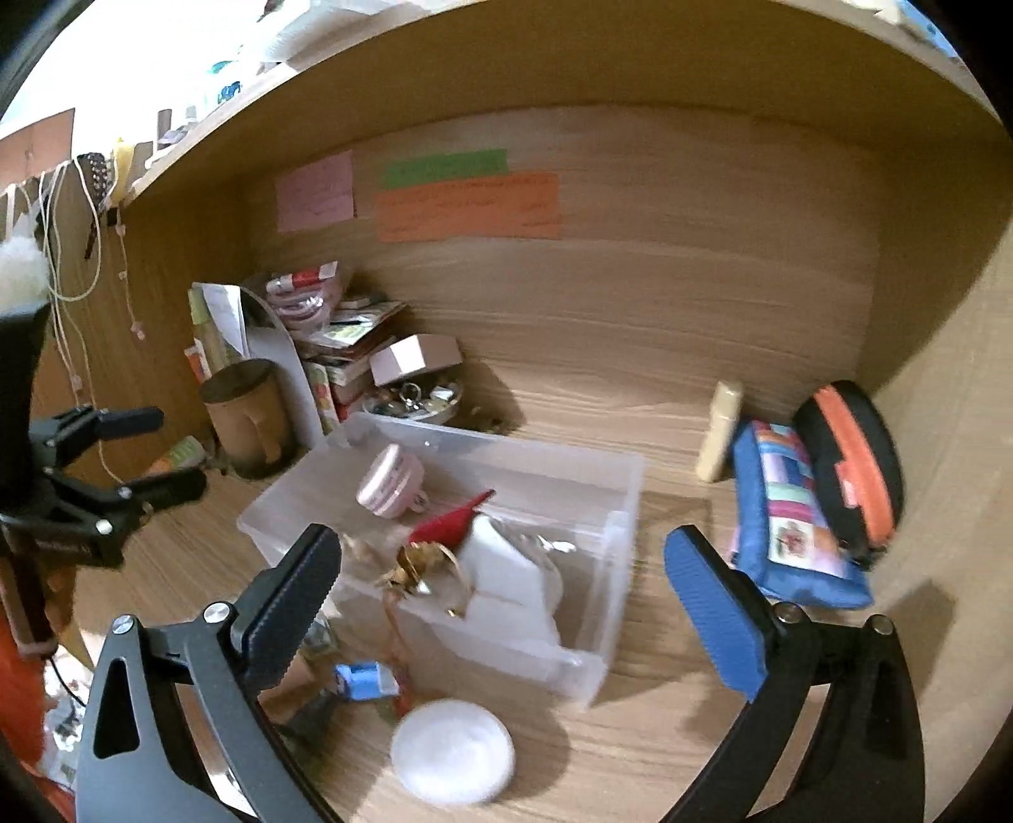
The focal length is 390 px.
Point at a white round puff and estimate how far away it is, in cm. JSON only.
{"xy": [453, 750], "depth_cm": 14.7}
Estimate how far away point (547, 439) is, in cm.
43.4
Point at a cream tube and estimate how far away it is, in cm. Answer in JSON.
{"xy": [718, 431], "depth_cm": 31.4}
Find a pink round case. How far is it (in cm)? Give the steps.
Location: (389, 480)
Endpoints: (378, 516), (417, 457)
Apparent span = sqrt((417 - 378)**2 + (516 - 457)**2) = 71 px
True span ~ 5.9 cm
Depth = focal length * true span / apparent span = 390 * 5.9 / 71 = 32.4 cm
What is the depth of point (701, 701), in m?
0.175
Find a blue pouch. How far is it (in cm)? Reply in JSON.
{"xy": [794, 526], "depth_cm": 20.9}
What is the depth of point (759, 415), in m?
0.334
